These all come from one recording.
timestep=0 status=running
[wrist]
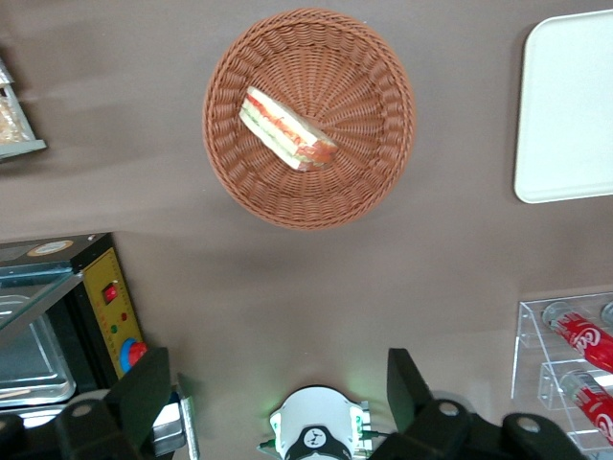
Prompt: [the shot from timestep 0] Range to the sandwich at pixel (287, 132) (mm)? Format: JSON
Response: {"result_mm": 466}

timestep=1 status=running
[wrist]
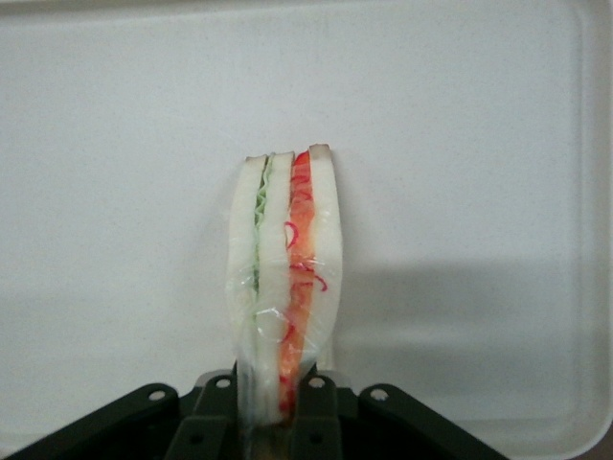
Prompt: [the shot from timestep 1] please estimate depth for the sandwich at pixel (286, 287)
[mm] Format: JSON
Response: {"result_mm": 138}

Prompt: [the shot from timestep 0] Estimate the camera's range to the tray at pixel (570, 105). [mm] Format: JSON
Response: {"result_mm": 550}

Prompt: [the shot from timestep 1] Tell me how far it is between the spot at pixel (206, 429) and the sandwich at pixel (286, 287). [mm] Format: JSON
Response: {"result_mm": 58}

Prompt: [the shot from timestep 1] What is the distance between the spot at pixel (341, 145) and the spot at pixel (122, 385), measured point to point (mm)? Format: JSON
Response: {"result_mm": 189}

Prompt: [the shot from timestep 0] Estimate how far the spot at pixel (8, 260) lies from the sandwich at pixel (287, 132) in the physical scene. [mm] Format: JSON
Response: {"result_mm": 445}

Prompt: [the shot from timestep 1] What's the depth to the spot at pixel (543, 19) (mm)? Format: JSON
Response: {"result_mm": 196}

